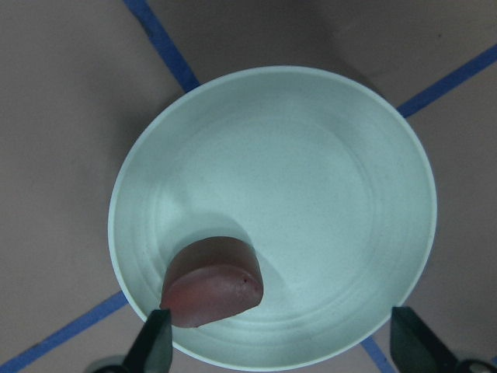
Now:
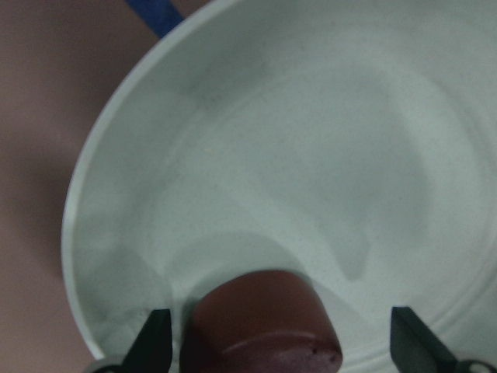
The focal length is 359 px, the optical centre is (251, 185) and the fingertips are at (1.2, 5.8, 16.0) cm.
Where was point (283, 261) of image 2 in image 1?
[237, 234]
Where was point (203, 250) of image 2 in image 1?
[188, 218]
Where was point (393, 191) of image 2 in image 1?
[310, 198]
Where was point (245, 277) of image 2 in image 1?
[211, 238]
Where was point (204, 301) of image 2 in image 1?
[184, 249]
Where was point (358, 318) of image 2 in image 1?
[284, 285]
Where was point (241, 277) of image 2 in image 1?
[208, 238]
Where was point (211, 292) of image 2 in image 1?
[187, 246]
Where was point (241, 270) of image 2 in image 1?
[210, 235]
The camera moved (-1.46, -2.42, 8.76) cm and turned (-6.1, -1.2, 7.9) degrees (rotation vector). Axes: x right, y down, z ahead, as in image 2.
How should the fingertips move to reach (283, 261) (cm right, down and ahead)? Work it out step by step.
Same point in image 1: (237, 234)
Lens distortion: small
With the camera's turn undone = (237, 234) rotated by (6.1, 1.2, -7.9) degrees = (249, 197)
Shift in y = 197 - 261 = -64 px
Pixels from centre = 197 - 185 = 12 px
Depth = (focal length * move down - pixels from centre * move ahead) / shift = (359 * (-2.42) - 12 * 8.76) / (-64) = (-868.78 - 105.12) / (-64) = -973.9 / (-64) = 15.2 cm
Right of the camera = (x - centre x) * depth / focal length = (283 - 251) * 15.2 / 359 = 1.4 cm
Down from the camera = (y - centre y) * depth / focal length = (261 - 185) * 15.2 / 359 = 3.2 cm
From the fingertips = (right, down, depth) - fingertips = (1.4, 3.2, 15.2) - (1.2, 5.8, 16.0) = (0.2, -2.6, -0.8) cm
Is that point where the fingertips would close? no
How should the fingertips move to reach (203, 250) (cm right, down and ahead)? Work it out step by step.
Same point in image 1: (188, 218)
Lens distortion: small
With the camera's turn undone = (188, 218) rotated by (6.1, 1.2, -7.9) degrees = (198, 188)
Shift in y = 188 - 250 = -62 px
Pixels from centre = 188 - 185 = 3 px
Depth = (focal length * move down - pixels from centre * move ahead) / shift = (359 * (-2.42) - 3 * 8.76) / (-62) = (-868.78 - 26.28) / (-62) = -895.06 / (-62) = 14.4 cm
Right of the camera = (x - centre x) * depth / focal length = (203 - 251) * 14.4 / 359 = -1.9 cm
Down from the camera = (y - centre y) * depth / focal length = (250 - 185) * 14.4 / 359 = 2.6 cm
From the fingertips = (right, down, depth) - fingertips = (-1.9, 2.6, 14.4) - (1.2, 5.8, 16.0) = (-3.1, -3.2, -1.6) cm
Is that point where the fingertips would close? no
